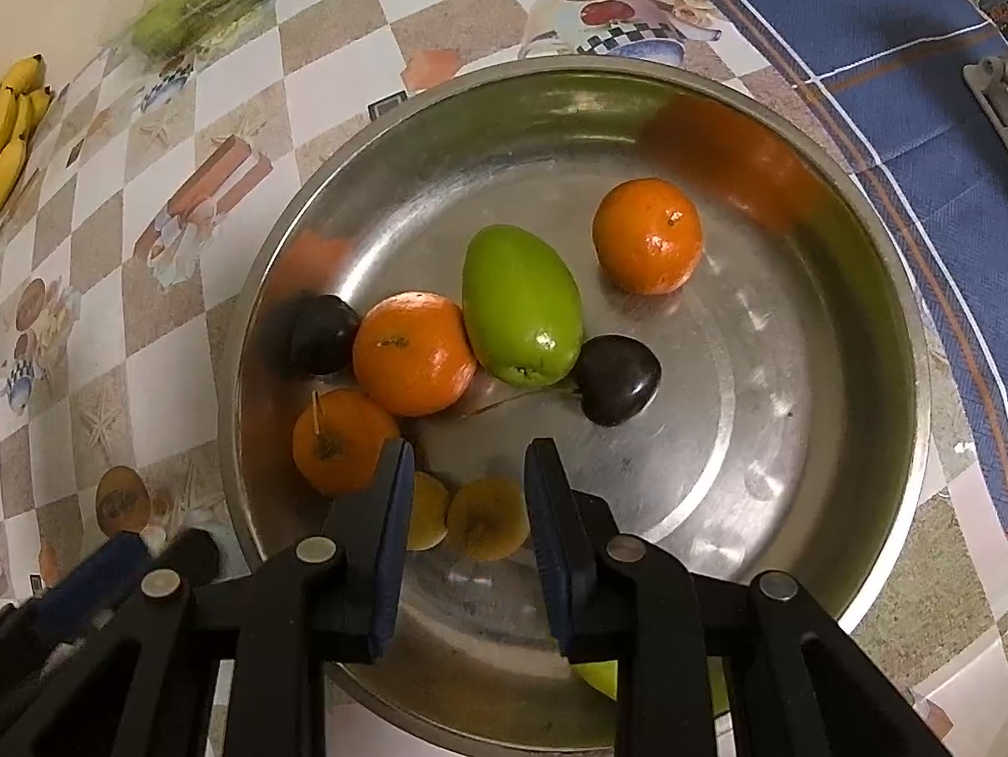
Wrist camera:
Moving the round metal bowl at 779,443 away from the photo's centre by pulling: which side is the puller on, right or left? right
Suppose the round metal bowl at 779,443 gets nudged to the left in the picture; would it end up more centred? yes
